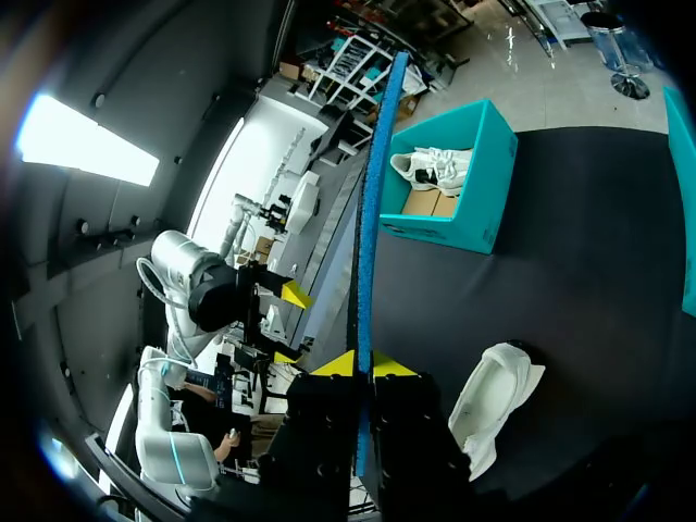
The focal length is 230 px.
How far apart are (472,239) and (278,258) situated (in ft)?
13.36

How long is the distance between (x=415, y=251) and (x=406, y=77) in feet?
10.75

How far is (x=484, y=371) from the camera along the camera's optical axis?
0.866 feet

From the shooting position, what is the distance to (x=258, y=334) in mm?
310

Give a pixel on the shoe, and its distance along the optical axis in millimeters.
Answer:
(500, 402), 221 millimeters

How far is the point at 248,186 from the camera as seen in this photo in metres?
3.90

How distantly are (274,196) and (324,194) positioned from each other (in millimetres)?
2501

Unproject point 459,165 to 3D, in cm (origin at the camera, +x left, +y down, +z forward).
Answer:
(-21.2, -22.9, 44.7)

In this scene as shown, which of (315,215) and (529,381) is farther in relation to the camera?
(315,215)

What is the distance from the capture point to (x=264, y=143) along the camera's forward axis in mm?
3818

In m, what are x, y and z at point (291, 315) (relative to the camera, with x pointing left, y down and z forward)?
(0.462, 0.304, 1.366)

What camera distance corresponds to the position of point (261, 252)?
13.480ft

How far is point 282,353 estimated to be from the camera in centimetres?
29.1

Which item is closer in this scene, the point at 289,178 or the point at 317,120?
the point at 289,178

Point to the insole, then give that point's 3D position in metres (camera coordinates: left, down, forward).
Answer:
(370,195), at (-0.002, -0.025, 0.077)

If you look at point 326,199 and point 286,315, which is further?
point 326,199

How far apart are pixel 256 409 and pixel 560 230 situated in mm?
2219

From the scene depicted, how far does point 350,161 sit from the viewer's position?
1.49 metres

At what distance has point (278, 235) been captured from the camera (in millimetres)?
4115
